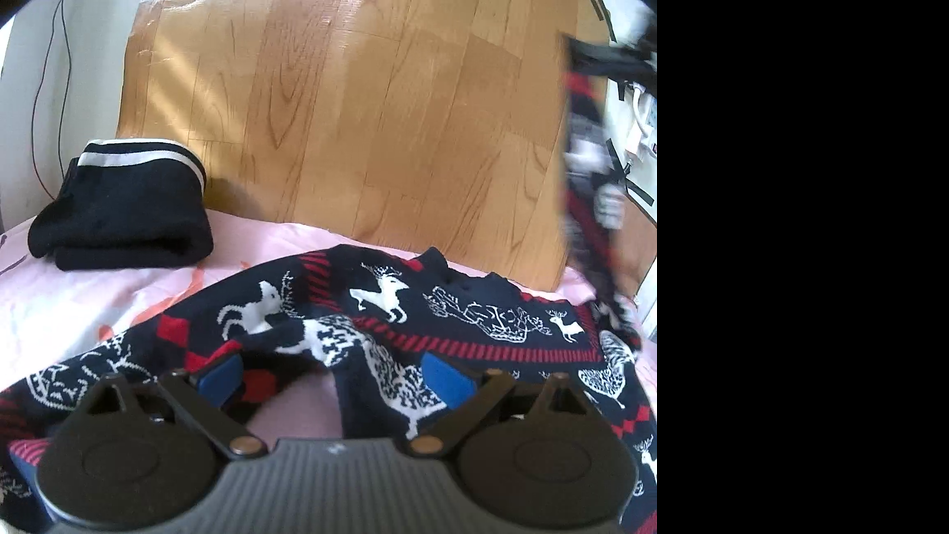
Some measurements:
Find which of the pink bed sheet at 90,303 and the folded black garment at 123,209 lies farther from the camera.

The folded black garment.

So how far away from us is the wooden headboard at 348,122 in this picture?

36.4 cm.

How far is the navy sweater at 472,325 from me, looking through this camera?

27.2 cm.

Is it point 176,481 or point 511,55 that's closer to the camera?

Point 176,481.

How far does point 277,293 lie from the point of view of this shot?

22.6 cm.

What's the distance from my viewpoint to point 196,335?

17.7 cm.

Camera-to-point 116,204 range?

23.8 cm.

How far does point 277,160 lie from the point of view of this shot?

39.5 cm.

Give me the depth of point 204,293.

20.0 cm.

